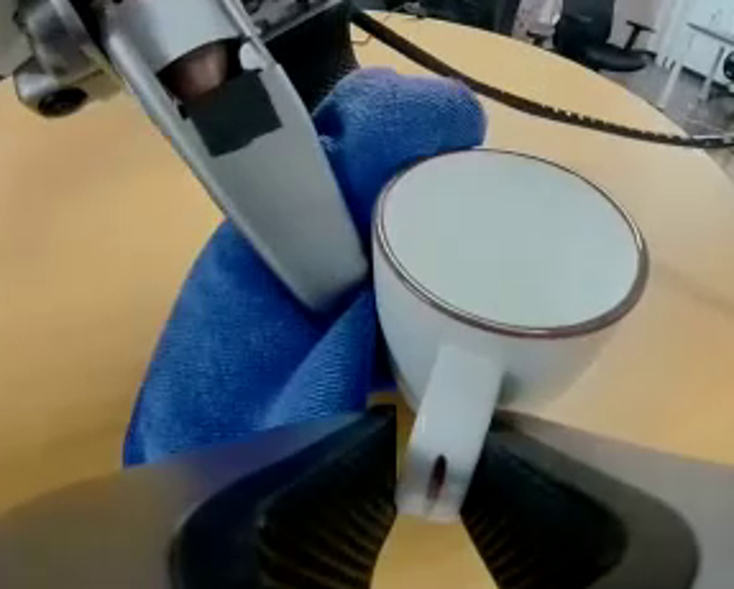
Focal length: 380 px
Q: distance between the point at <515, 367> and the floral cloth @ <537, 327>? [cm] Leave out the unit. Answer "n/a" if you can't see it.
n/a
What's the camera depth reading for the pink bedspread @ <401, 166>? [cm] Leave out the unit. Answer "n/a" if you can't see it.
n/a
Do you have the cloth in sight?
yes
